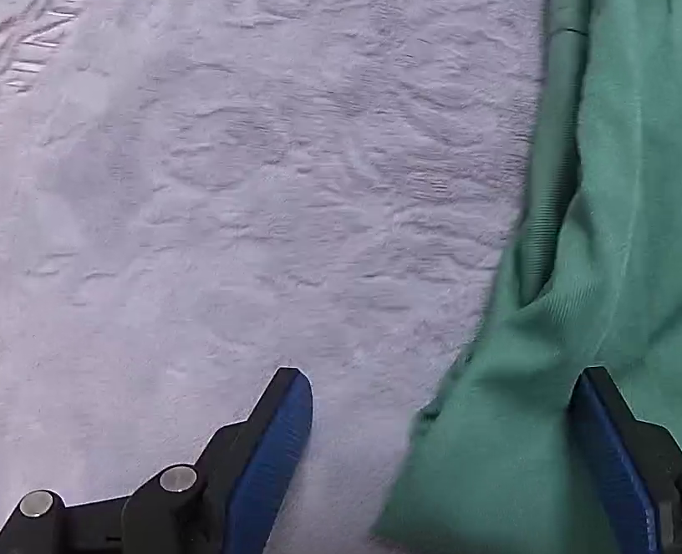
(1) Depth estimate for pixel (38, 258), please. No need to be exact.
Solution: I'd say 155 mm.
(2) Depth estimate for pixel (242, 343), please. No need to be exact.
Solution: I'd say 132 mm.
(3) Depth estimate for pixel (2, 176), please. No need to be exact.
Solution: I'd say 169 mm.
(4) Depth estimate for pixel (119, 8), please. No need to be exact.
Solution: I'd say 178 mm.
(5) Depth estimate for pixel (268, 192), please. No need to be exact.
Solution: I'd say 140 mm.
(6) Depth estimate for pixel (296, 383), please. No need to be exact.
Solution: I'd say 114 mm.
